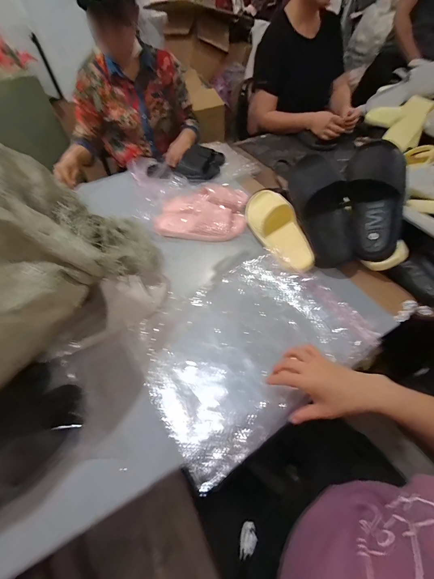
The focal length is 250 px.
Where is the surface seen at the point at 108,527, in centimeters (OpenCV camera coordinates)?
(-37.2, 81.5, 85.7)

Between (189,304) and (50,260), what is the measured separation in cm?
28.2

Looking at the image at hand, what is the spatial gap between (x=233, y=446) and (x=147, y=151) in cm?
121.5

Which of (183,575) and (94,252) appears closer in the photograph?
(94,252)

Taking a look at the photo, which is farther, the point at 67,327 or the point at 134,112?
the point at 134,112

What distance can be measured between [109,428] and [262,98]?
53.73 inches

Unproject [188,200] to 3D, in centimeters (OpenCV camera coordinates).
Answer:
(-8.4, -26.0, 72.8)

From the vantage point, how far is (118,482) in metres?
0.38

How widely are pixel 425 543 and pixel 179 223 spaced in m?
0.69

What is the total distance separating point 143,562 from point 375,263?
1165 mm

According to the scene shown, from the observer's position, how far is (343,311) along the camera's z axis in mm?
512

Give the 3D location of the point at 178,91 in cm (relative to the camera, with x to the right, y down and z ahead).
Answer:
(-16.9, -87.5, 110.4)

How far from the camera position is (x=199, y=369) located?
45.9 cm

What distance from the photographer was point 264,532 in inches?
17.97

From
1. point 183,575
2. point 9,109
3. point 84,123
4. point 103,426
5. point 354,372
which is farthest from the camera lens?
point 9,109

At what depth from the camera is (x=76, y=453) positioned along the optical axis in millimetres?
379

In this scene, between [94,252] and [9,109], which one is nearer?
[94,252]

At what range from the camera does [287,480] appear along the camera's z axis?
514 millimetres

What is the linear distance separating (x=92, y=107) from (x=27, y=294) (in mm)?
1092

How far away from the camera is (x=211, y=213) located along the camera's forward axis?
67.6 cm

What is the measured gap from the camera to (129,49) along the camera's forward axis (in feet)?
3.14

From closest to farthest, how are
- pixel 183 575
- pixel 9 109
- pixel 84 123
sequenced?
pixel 183 575, pixel 84 123, pixel 9 109

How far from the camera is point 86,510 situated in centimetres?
34.8
